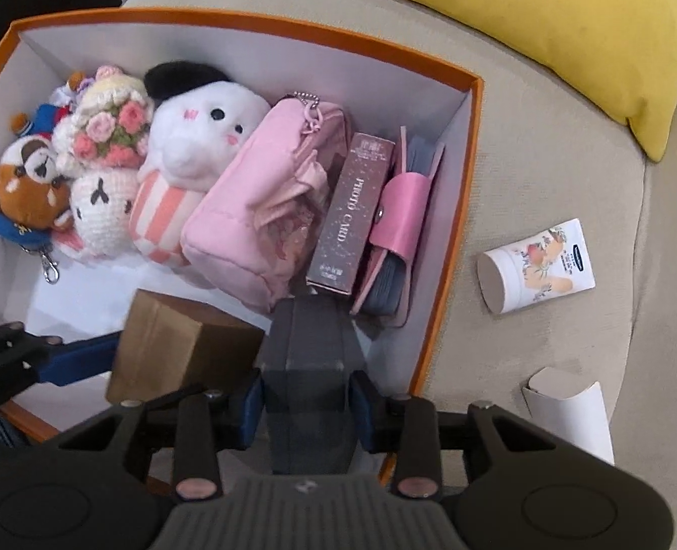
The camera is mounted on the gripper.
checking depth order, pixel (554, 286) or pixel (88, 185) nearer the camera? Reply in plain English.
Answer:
pixel (88, 185)
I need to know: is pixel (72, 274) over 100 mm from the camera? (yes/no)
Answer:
yes
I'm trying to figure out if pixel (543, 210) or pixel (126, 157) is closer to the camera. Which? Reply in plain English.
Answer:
Pixel (126, 157) is closer.
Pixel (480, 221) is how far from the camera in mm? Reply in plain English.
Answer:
The depth is 232 mm.
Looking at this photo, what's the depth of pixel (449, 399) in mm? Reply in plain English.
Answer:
That's 215 mm.
